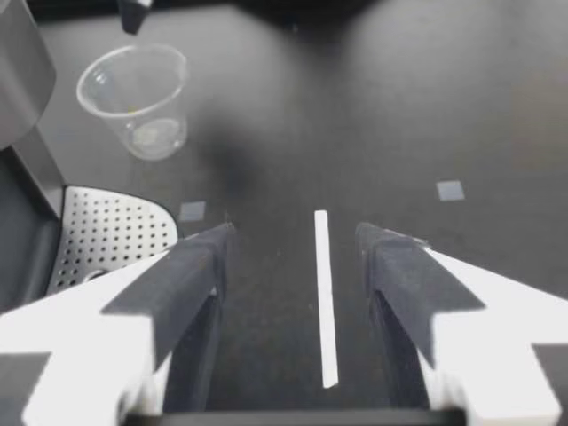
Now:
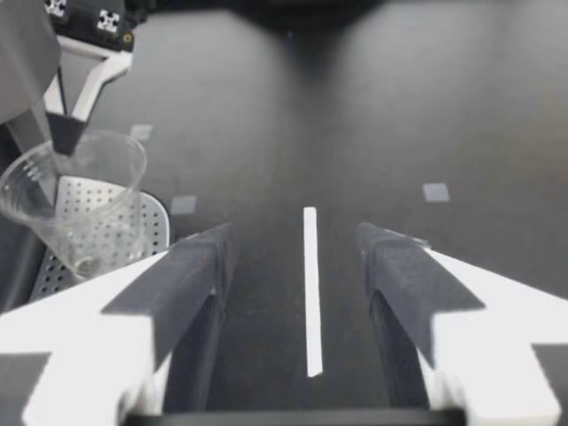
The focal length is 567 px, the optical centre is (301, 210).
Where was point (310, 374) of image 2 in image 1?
[325, 386]
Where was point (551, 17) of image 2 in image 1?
[564, 1]
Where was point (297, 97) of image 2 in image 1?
[304, 94]
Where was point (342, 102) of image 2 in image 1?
[350, 98]
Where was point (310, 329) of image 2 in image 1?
[324, 337]
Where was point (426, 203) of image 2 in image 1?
[440, 202]
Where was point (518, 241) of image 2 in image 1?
[535, 240]
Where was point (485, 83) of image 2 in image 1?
[498, 74]
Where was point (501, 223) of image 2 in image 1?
[517, 221]
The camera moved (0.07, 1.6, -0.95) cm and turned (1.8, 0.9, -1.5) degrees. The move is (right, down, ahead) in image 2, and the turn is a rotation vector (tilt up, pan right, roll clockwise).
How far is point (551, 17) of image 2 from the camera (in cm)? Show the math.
Same point in image 1: (564, 1)
Lens distortion: small
With the camera's turn undone = (564, 1) rotated by (-1.8, -0.9, 1.5) degrees = (556, 29)
Parallax in y = 29 − 17 = 12 px
Pixels from centre = 29 − 210 = -181 px
Depth = (focal length × move down − pixels from centre × move ahead) / parallax = (567 × 1.6 − (-181) × (-0.95)) / 12 = (907.2 − 171.95) / 12 = 735.25 / 12 = 61.3 cm
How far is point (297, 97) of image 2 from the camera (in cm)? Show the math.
Same point in image 1: (304, 94)
Lens distortion: small
With the camera's turn undone = (304, 94) rotated by (-1.8, -0.9, 1.5) degrees = (298, 112)
Parallax in y = 112 − 97 = 15 px
Pixels from centre = 112 − 210 = -98 px
Depth = (focal length × move down − pixels from centre × move ahead) / parallax = (567 × 1.6 − (-98) × (-0.95)) / 15 = (907.2 − 93.1) / 15 = 814.1 / 15 = 54.3 cm
